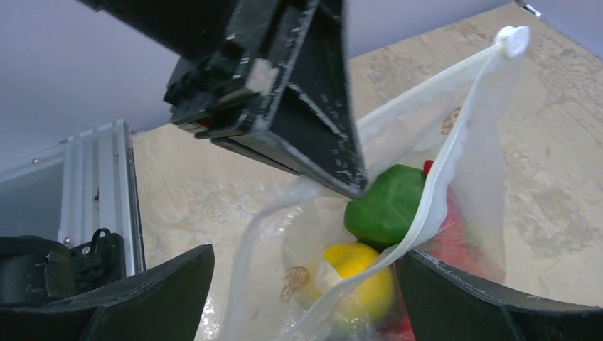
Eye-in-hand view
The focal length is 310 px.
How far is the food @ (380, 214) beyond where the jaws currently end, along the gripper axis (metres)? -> approx. 0.067 meters
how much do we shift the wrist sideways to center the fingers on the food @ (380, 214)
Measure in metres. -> 0.058 meters to the right
